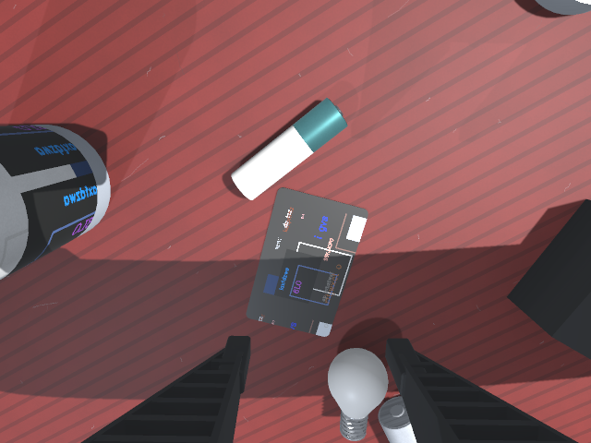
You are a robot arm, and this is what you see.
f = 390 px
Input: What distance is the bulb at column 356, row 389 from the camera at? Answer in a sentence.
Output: From where the picture was taken, the bulb at column 356, row 389 is about 8.6 in away.
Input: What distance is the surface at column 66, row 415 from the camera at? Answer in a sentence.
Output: From where the picture was taken, the surface at column 66, row 415 is about 10.5 in away.
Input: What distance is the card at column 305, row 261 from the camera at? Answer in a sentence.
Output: From where the picture was taken, the card at column 305, row 261 is about 9.2 in away.
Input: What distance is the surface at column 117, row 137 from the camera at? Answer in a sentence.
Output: From where the picture was taken, the surface at column 117, row 137 is about 8.5 in away.
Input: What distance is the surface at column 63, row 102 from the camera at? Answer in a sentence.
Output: From where the picture was taken, the surface at column 63, row 102 is about 8.3 in away.
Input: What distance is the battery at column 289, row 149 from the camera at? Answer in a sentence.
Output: From where the picture was taken, the battery at column 289, row 149 is about 7.8 in away.
